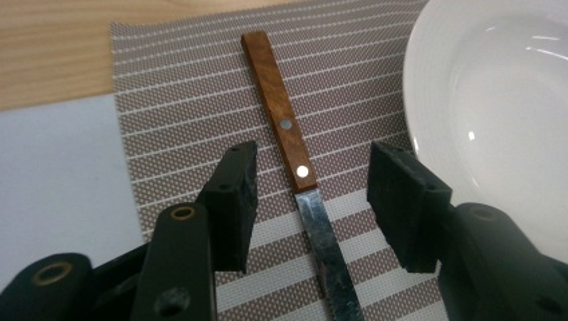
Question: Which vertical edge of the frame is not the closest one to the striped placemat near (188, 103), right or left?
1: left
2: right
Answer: 2: right

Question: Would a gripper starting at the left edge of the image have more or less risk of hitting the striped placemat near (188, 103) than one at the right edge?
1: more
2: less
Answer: 1: more

